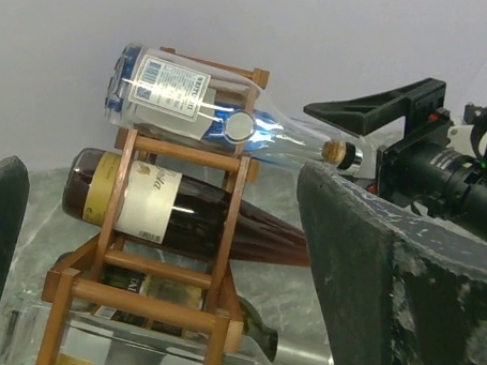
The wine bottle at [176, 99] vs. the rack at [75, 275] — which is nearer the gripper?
The rack.

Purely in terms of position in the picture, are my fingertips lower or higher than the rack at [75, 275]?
Higher.

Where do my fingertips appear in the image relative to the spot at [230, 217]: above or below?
Above.

